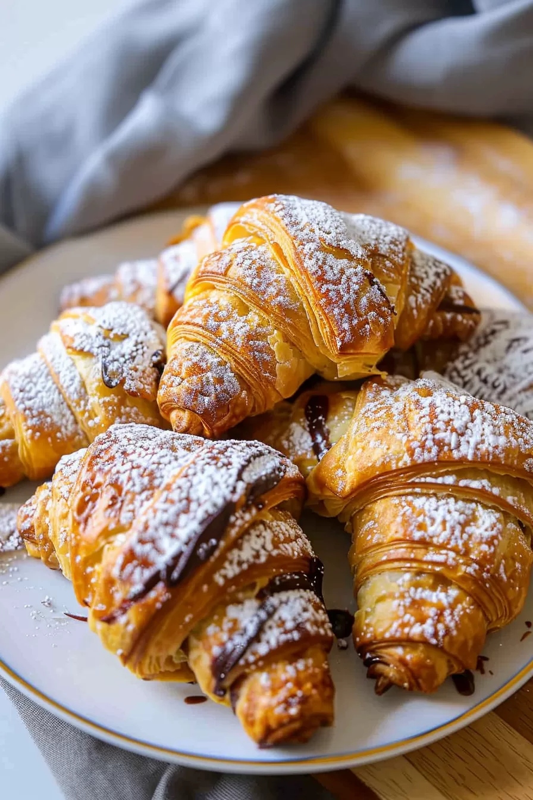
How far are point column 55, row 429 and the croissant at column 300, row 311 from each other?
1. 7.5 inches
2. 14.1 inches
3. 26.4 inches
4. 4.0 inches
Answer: 4.
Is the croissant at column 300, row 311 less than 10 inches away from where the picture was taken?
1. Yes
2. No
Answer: 2.
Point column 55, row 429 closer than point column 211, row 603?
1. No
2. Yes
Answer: 1.
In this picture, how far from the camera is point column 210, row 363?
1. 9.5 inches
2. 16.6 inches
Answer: 2.
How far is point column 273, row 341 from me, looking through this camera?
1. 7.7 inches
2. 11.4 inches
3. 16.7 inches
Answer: 3.
